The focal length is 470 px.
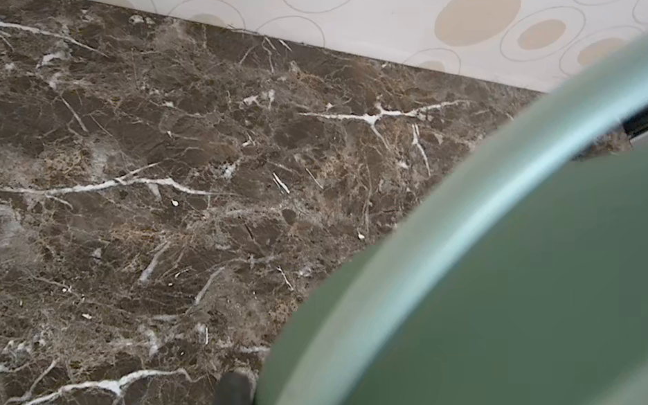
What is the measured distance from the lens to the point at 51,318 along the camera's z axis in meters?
0.368

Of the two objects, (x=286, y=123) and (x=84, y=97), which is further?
(x=286, y=123)

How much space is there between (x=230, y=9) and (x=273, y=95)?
0.112 meters

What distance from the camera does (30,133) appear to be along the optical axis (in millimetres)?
400

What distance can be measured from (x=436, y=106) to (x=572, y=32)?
206 mm

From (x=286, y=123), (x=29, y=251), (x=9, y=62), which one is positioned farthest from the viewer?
(x=286, y=123)

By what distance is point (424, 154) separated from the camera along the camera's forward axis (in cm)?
62.0

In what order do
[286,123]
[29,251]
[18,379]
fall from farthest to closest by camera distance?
[286,123] > [29,251] > [18,379]

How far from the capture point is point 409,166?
0.601m

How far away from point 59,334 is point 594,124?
0.411m

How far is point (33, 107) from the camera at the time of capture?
408mm

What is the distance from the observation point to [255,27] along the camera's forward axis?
1.838 feet

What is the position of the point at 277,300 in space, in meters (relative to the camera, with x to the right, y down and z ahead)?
(-0.049, 0.086, 0.464)

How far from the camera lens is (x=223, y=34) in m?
0.538

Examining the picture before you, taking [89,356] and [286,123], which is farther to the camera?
[286,123]

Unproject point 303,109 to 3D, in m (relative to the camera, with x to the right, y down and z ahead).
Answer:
(-0.027, -0.106, 0.556)

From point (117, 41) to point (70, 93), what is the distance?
0.080m

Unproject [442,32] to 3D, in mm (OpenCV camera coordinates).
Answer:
(155, -216, 628)

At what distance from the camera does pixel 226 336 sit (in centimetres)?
43.0

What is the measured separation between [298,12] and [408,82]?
0.189 m

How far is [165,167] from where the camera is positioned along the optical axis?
0.453m

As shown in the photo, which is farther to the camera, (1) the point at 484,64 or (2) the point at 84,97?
(1) the point at 484,64

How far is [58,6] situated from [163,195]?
0.232m
